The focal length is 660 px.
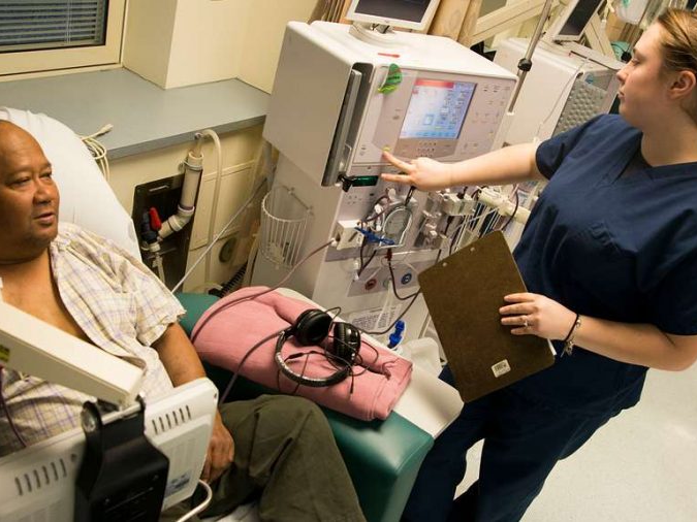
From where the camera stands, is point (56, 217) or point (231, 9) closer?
point (56, 217)

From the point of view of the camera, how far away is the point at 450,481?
71.2 inches

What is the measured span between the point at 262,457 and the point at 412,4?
1224 mm

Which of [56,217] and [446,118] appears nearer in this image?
[56,217]

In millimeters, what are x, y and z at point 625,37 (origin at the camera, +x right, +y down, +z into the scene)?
(1833, -1484, 4474)

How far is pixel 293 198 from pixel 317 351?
23.0 inches

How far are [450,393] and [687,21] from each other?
0.94 m

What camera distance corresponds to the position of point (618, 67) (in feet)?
8.13

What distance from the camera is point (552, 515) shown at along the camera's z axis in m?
2.23

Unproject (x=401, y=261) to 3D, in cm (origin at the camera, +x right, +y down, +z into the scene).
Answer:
(17, 0, 210)

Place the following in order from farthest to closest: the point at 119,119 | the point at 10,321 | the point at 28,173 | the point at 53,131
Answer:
the point at 119,119 > the point at 53,131 > the point at 28,173 > the point at 10,321

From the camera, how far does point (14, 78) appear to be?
1888 millimetres

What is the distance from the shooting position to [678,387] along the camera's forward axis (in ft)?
10.2

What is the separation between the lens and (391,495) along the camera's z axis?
1401 mm

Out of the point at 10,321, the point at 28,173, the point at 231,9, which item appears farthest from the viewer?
the point at 231,9

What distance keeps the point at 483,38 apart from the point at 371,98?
0.86 metres

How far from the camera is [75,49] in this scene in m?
2.01

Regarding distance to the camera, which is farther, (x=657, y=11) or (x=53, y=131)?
(x=657, y=11)

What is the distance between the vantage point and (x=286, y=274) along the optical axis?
6.70 ft

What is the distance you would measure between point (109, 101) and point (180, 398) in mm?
1267

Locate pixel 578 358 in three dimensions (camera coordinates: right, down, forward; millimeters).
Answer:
(511, 217, 1494)

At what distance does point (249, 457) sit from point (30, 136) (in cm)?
76

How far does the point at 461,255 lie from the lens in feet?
4.93
